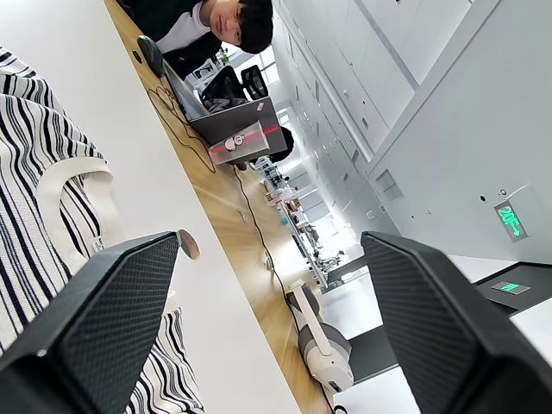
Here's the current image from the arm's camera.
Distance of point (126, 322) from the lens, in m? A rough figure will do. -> Close to 0.07 m.
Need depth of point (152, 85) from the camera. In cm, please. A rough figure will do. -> 57 cm.
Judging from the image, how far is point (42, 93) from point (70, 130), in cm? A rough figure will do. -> Close to 4 cm.
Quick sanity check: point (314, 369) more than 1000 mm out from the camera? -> No.
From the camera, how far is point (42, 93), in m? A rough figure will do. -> Roughly 0.22 m from the viewpoint.
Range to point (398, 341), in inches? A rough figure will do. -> That's 3 in.
